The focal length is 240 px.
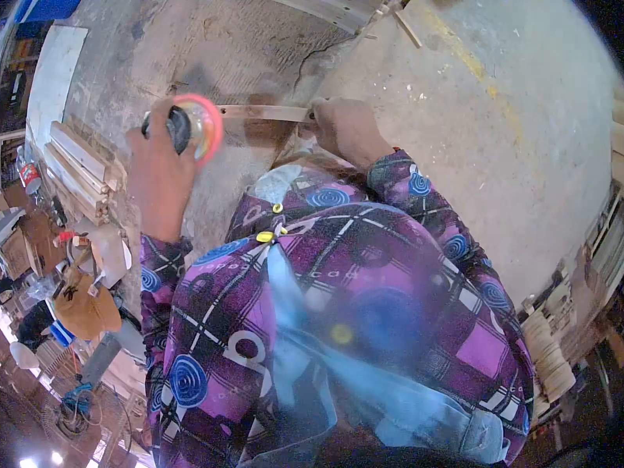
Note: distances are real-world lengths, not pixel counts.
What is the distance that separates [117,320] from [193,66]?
0.727m

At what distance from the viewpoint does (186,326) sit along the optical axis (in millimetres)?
155

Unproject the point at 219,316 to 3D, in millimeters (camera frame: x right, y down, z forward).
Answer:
(-63, 57, 149)

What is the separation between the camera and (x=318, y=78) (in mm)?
305

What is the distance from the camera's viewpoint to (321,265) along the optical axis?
0.157 meters

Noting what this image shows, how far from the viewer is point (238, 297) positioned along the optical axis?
15.3cm

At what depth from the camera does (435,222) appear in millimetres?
273

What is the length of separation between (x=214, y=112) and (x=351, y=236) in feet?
0.901

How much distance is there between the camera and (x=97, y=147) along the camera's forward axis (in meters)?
0.376

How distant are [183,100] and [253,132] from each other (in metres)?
0.126

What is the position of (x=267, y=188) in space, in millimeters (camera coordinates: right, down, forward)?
(-56, -59, 300)

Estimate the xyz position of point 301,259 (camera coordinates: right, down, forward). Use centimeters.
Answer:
(-0.7, 1.7, 16.1)

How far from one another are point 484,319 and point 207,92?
0.462 metres

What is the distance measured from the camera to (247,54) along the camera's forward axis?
288mm

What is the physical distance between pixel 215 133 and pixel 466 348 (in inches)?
14.70

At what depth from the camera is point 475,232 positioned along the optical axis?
1.381 metres

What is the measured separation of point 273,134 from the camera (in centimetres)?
35.2
